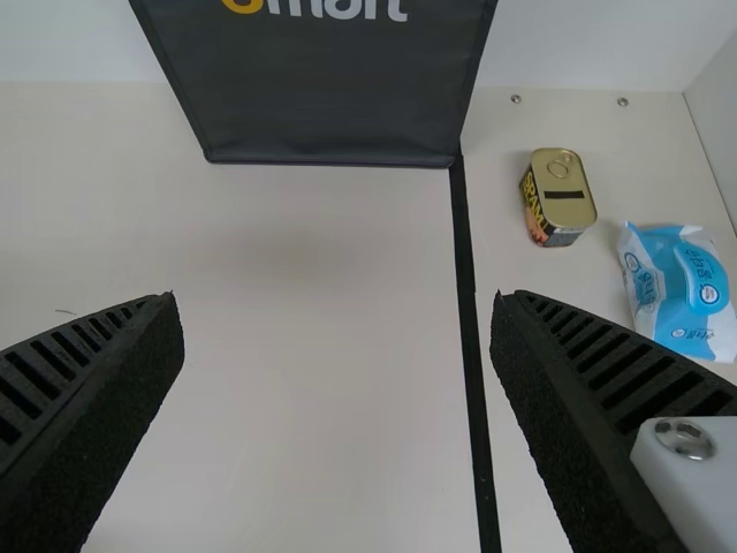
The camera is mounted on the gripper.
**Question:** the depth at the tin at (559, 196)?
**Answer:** It's roughly 469 mm from the lens.

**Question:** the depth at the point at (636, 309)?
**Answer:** It's roughly 453 mm from the lens.

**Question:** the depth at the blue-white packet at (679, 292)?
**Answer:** It's roughly 409 mm from the lens.

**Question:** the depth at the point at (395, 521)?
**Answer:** It's roughly 383 mm from the lens.

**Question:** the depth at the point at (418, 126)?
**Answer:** It's roughly 487 mm from the lens.

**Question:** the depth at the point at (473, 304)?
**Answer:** It's roughly 468 mm from the lens.

